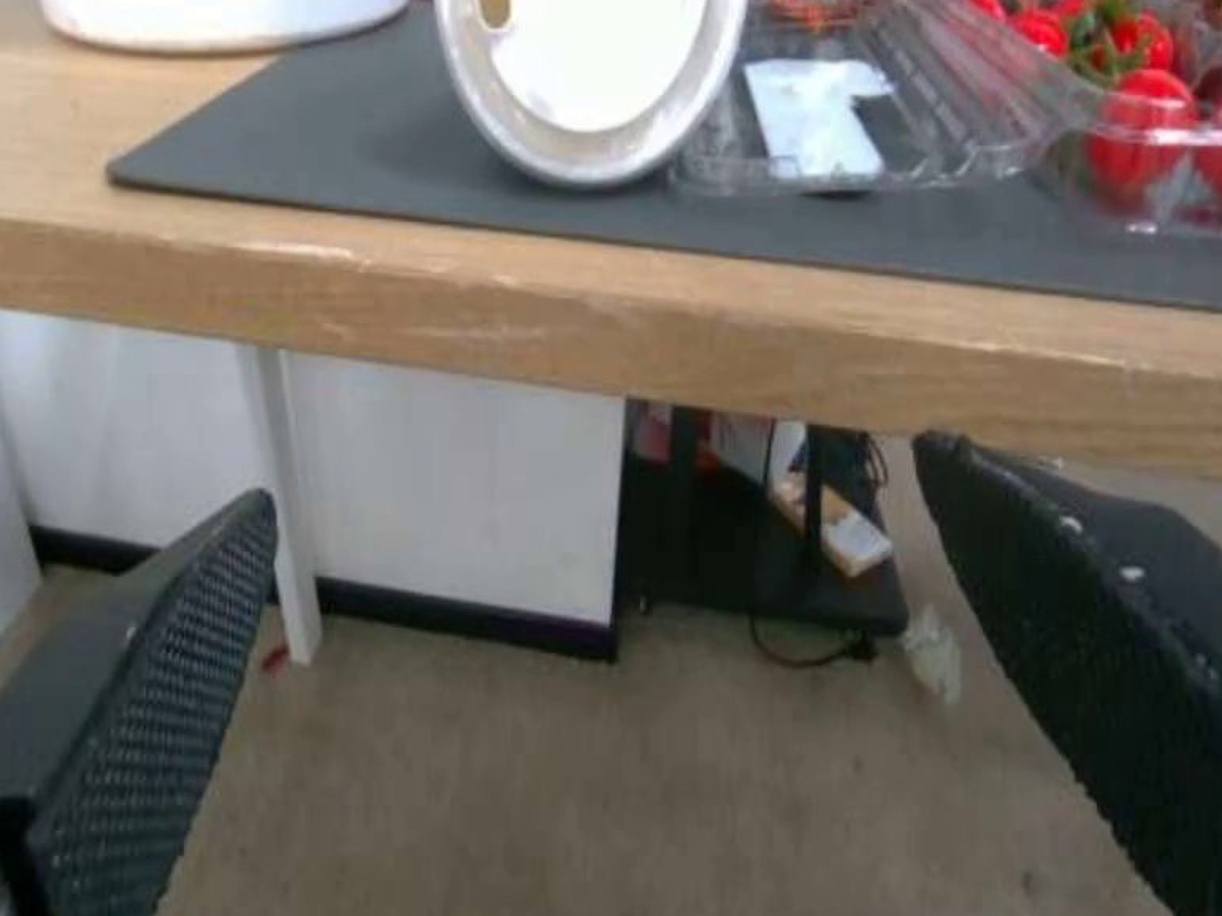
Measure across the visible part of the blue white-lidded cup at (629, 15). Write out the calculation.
Actual size ≈ 8.7 cm
Edges: (436, 15), (744, 15)
Apparent size = 744 − 436 = 308 px
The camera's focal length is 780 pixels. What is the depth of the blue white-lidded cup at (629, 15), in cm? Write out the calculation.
Depth = focal length × actual size ÷ apparent size = 780 × 8.7 ÷ 308 = 22.0 cm
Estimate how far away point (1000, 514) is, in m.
0.098
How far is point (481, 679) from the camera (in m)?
1.072
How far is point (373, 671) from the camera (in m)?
1.070
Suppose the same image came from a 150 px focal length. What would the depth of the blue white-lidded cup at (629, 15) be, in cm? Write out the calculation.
Depth = focal length × actual size ÷ apparent size = 150 × 8.7 ÷ 308 = 4.2 cm
